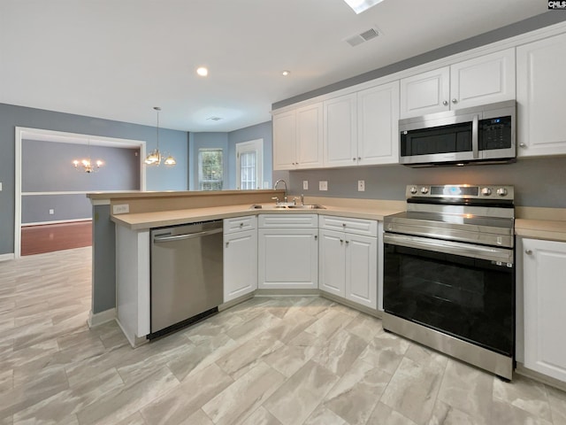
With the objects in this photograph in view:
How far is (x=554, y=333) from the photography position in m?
1.52

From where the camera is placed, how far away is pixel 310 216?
271cm

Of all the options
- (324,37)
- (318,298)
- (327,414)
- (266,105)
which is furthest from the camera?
(266,105)

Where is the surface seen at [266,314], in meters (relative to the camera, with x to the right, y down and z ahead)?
(-0.15, 0.93, 2.44)

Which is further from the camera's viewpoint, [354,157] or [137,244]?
[354,157]

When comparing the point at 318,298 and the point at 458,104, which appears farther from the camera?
the point at 318,298

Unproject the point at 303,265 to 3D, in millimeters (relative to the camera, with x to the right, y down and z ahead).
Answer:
(214, 542, 2750)

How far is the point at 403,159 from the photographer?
2.36 m

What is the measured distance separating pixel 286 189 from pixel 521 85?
2.66 m

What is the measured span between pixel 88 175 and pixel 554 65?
10482mm

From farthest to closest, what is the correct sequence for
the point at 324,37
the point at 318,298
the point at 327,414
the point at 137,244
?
the point at 318,298 → the point at 324,37 → the point at 137,244 → the point at 327,414

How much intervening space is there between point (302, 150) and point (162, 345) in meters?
2.42

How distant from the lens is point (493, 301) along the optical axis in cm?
165

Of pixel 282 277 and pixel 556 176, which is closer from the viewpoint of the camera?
pixel 556 176

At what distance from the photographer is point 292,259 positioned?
2.75m

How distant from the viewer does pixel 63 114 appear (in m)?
4.70

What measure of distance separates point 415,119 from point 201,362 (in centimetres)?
250

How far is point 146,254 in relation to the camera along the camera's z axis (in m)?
1.90

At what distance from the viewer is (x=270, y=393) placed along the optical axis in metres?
1.51

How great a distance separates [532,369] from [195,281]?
2337 millimetres

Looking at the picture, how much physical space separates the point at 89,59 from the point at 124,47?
567 mm

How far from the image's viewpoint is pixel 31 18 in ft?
6.93

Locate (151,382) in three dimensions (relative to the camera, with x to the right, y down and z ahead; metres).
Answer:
(-0.79, 1.02, 1.61)
